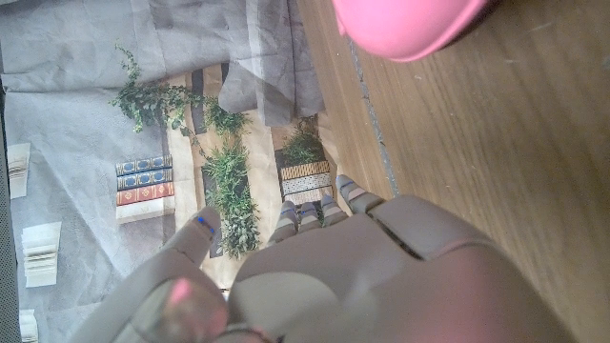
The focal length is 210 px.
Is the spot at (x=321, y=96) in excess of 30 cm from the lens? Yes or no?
yes

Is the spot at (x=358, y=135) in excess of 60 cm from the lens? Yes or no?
no

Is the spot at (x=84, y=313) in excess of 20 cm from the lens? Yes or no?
yes

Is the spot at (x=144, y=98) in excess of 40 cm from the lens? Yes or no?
yes

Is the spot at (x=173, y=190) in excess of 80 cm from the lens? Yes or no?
no

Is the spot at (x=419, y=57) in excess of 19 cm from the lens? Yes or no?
no

